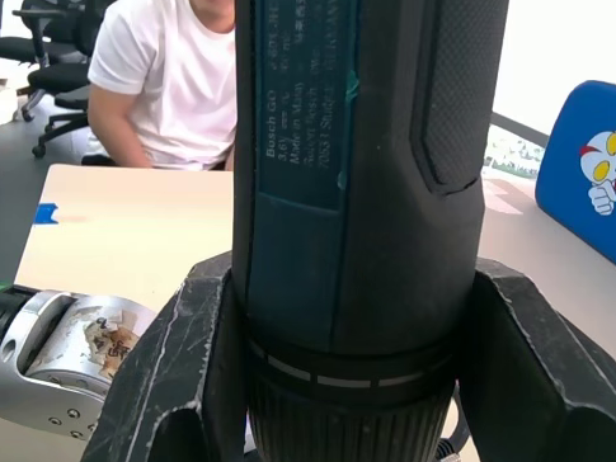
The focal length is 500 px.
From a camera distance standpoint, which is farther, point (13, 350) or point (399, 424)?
point (13, 350)

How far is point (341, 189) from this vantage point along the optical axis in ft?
0.198

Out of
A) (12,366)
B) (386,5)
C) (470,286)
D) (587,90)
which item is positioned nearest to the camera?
(386,5)

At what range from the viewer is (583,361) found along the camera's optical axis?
6.2 cm

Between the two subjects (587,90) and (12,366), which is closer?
(12,366)

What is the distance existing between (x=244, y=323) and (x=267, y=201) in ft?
0.073

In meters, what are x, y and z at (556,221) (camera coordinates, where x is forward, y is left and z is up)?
(0.678, -0.340, 0.014)

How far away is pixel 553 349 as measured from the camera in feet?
0.205

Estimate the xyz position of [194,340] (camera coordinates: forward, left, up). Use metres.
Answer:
(0.064, 0.014, -0.014)

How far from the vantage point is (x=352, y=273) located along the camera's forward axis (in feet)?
0.211

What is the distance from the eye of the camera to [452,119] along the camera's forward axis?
0.060m

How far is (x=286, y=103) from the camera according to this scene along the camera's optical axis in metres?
0.060

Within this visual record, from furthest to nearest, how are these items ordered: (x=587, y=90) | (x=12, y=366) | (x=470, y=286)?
(x=587, y=90) > (x=12, y=366) > (x=470, y=286)

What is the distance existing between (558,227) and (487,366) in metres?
0.662

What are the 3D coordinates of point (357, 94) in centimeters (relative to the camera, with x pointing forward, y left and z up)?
(5.7, -0.6, 1.6)

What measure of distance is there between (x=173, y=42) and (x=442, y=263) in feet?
3.133

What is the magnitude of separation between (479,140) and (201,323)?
43 mm

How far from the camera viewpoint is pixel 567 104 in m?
0.689

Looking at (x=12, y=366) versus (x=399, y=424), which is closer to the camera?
(x=399, y=424)

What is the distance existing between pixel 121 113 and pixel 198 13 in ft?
0.776

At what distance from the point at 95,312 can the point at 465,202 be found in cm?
20.3

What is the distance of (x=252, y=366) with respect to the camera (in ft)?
0.261

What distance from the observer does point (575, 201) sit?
2.124 feet
